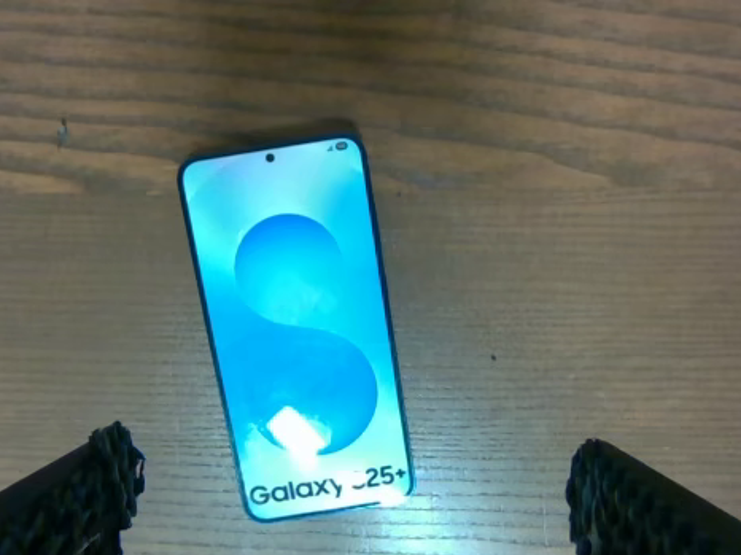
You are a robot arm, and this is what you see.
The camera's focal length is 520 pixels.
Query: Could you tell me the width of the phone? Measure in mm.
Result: 73 mm
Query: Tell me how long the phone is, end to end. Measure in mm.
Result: 155 mm
